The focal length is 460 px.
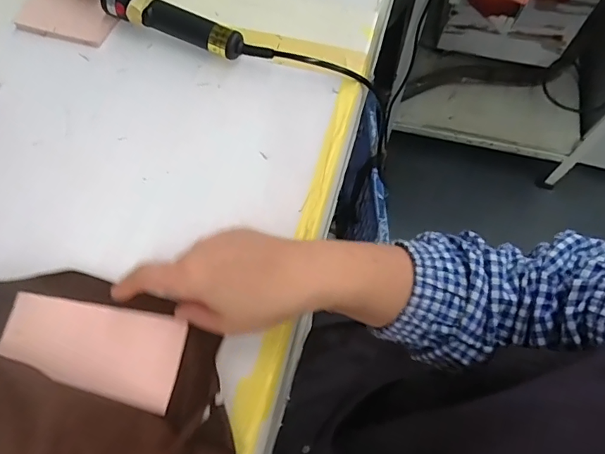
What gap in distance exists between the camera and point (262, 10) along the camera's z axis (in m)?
0.562

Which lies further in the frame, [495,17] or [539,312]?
[495,17]

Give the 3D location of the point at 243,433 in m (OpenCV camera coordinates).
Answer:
(-0.045, 0.157, 0.347)

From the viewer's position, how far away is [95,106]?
0.471 metres

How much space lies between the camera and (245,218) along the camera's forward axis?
17.69 inches

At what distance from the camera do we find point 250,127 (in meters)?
0.469

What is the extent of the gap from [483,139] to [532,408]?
3.571 ft

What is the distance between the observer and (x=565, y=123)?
119.2 centimetres

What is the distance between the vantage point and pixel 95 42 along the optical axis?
503mm

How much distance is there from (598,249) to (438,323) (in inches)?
5.62

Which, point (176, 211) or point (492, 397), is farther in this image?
point (176, 211)

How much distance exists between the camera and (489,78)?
1.327 m

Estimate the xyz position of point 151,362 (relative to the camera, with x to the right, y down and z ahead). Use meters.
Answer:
(-0.119, 0.107, 0.359)

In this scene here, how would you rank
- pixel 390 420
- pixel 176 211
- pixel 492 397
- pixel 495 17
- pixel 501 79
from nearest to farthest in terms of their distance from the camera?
pixel 492 397 → pixel 390 420 → pixel 176 211 → pixel 495 17 → pixel 501 79

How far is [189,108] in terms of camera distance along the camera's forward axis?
0.472m

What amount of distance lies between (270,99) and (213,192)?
0.412 ft

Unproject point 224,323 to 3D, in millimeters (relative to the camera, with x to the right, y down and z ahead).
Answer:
(-56, 69, 324)

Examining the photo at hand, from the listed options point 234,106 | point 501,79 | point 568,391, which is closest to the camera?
point 568,391

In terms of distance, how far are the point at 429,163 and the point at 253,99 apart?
943mm

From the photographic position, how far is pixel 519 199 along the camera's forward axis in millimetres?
1366

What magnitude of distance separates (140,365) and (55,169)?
8.59 inches

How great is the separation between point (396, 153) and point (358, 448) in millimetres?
1032

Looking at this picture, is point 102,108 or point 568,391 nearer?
point 568,391
